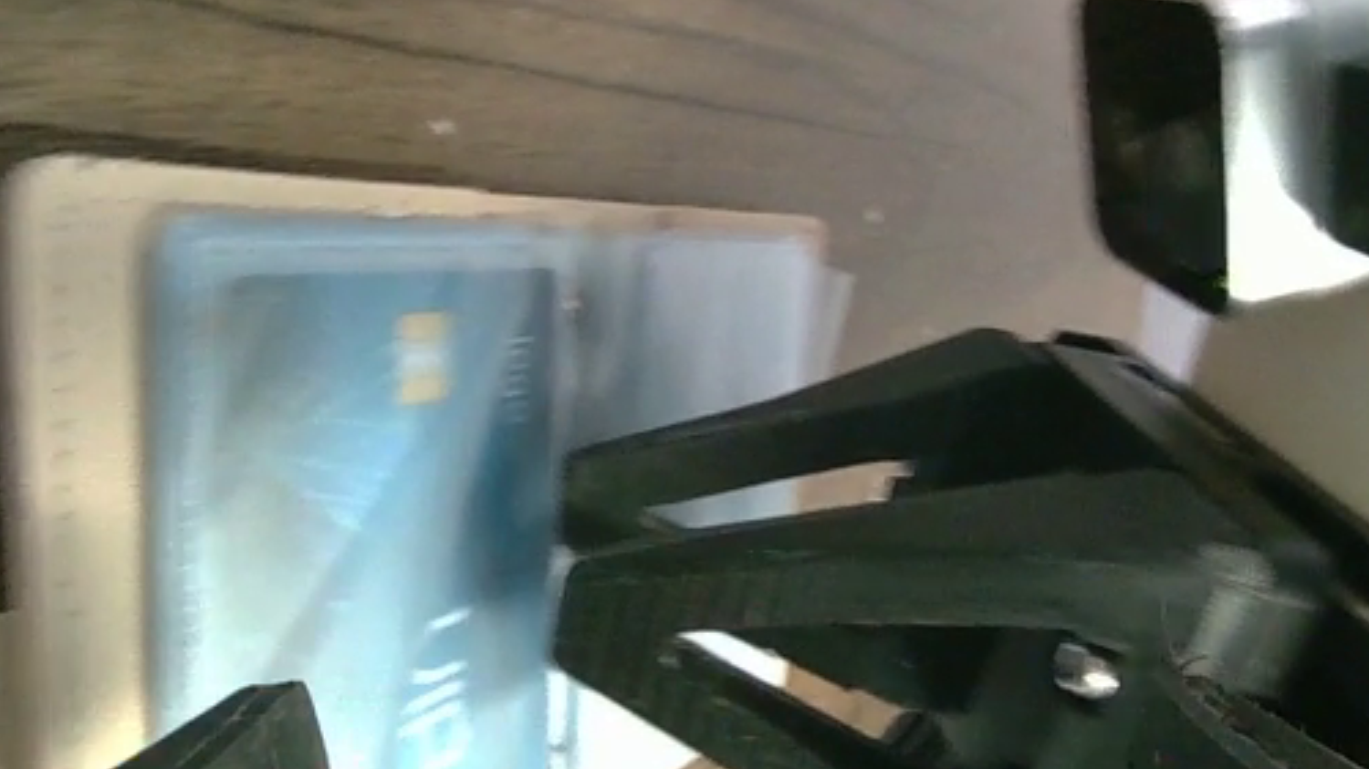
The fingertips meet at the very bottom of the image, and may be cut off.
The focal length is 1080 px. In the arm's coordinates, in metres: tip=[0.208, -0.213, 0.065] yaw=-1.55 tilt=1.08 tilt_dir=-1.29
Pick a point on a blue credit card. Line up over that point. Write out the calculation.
Blue credit card: at (354, 414)
Spot straight below the gripper: (309, 617)
Gap right in the image ≈ 0.009 m
Gap up in the image ≈ 0.022 m
Image right, in the arm's axes = (cos(yaw), sin(yaw)) = (cos(-1.55), sin(-1.55)) = (0.021, -1.000)
Image up, in the arm's axes = (-sin(yaw), cos(yaw)) = (1.000, 0.021)
Move = gap right · image right + gap up · image up = 0.009 · (0.021, -1.000) + 0.022 · (1.000, 0.021) = (0.022, -0.009) m
New position = tip + move = (0.208, -0.213) + (0.022, -0.009) = (0.230, -0.222) m
Distance to move = √(0.022² + (-0.009)²) = 0.024 m
Lined up before the move (within 0.02 m)? 0.024 ≥ 0.02, so no
